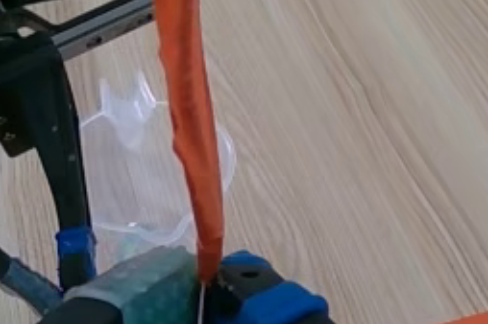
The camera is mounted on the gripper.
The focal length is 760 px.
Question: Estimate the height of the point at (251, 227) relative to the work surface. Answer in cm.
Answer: 0.0 centimetres

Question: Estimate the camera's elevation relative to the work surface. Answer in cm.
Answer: 37.6 centimetres

